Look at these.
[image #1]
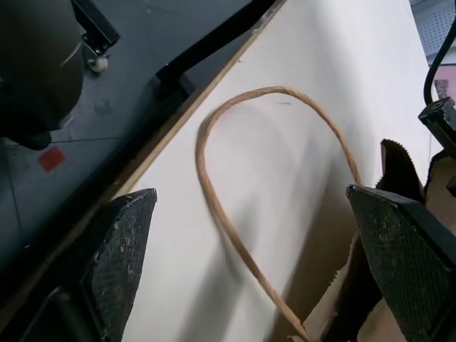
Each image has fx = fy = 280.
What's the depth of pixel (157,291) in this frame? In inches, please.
The photo places pixel (157,291) at a depth of 4.1 inches.

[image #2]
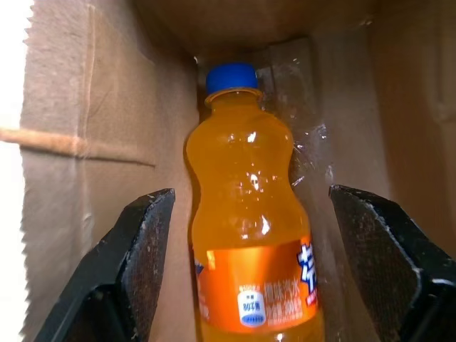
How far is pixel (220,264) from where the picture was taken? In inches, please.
Pixel (220,264) sits 4.9 inches from the camera.

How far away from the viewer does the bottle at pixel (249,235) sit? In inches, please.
The z-distance from the camera to the bottle at pixel (249,235) is 4.9 inches.

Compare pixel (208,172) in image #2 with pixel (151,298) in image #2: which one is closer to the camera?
Of the two, pixel (208,172) in image #2 and pixel (151,298) in image #2, the one nearest the camera is pixel (151,298) in image #2.

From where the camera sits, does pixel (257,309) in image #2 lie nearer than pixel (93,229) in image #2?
nope

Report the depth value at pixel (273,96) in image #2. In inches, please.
Relative to the camera, pixel (273,96) in image #2 sits at a depth of 6.5 inches.

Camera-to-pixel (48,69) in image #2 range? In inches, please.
The depth of pixel (48,69) in image #2 is 2.7 inches.

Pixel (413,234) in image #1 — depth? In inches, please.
In camera coordinates, pixel (413,234) in image #1 has a depth of 2.7 inches.

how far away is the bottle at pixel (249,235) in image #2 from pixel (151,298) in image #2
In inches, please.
From pixel (151,298) in image #2 to the bottle at pixel (249,235) in image #2 it is 2.3 inches.

